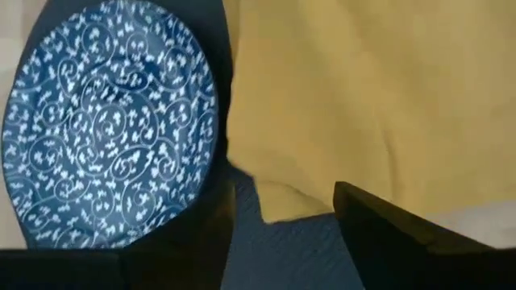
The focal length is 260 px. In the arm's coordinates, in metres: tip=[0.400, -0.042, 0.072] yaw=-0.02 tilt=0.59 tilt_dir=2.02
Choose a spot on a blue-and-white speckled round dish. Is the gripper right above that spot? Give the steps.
Blue-and-white speckled round dish: at (110, 130)
Spot straight below the gripper: (304, 188)
Error right in the picture ≈ -0.162 m
Error up in the picture ≈ 0.048 m
Picture right, in the arm's axes = (cos(yaw), sin(yaw)) = (cos(-0.02), sin(-0.02)) = (1.000, -0.020)
Picture up, in the arm's axes = (-sin(yaw), cos(yaw)) = (0.020, 1.000)
Move = error right · picture right + error up · picture up = -0.162 · (1.000, -0.020) + 0.048 · (0.020, 1.000) = (-0.161, 0.051) m
Goal = tip + move = (0.400, -0.042) + (-0.161, 0.051) = (0.239, 0.009) m
Distance to move = √((-0.161)² + 0.051²) = 0.169 m
Lined up (within 0.02 m)? 0.169 ≥ 0.02, so no
